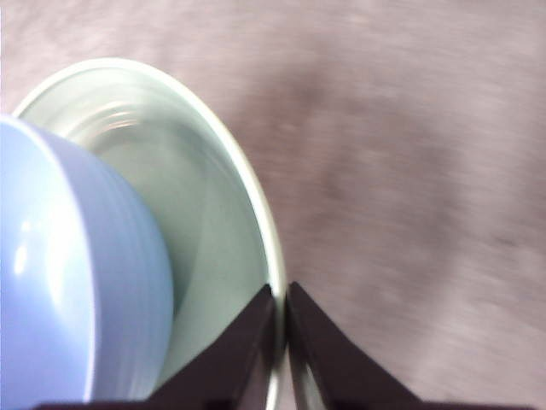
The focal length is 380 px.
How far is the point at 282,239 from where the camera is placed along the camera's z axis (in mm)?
248

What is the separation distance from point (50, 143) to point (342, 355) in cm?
11.3

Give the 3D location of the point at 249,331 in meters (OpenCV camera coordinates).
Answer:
(-0.007, 0.030, 0.090)

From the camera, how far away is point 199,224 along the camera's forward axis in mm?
163

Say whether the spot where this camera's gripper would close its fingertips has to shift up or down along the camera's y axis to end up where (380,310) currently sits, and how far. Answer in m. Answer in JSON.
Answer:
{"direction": "down", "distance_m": 0.028}

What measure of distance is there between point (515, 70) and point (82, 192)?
0.215 m

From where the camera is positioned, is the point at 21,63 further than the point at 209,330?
Yes

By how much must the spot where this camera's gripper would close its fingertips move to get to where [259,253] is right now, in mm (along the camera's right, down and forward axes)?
(-8, -12, 17)

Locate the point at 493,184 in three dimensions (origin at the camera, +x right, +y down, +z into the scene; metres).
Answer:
(0.108, -0.010, 0.196)

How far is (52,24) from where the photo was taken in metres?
0.480

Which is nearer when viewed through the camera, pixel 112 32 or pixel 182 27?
pixel 182 27

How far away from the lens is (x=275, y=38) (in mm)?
291

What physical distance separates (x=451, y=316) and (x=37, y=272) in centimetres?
20.1

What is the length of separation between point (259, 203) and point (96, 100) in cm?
10.4

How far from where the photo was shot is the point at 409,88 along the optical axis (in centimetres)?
23.0

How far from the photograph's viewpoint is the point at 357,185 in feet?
0.760

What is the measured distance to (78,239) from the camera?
178 mm

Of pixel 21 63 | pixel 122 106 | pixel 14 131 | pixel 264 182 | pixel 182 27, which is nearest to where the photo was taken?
pixel 14 131

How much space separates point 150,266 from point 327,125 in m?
0.157

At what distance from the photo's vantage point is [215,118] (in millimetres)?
143

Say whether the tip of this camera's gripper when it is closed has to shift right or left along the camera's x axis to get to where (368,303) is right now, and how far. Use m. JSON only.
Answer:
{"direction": "right", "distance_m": 0.048}

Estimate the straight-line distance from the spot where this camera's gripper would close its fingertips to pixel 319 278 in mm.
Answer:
111

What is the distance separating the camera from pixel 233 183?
0.150m

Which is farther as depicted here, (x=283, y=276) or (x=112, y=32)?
(x=112, y=32)

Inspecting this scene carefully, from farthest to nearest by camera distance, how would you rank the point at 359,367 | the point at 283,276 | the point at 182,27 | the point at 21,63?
1. the point at 21,63
2. the point at 182,27
3. the point at 283,276
4. the point at 359,367

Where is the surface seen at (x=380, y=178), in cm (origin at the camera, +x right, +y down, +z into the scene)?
(5.9, -1.5, 22.6)

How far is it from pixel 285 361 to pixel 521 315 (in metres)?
0.124
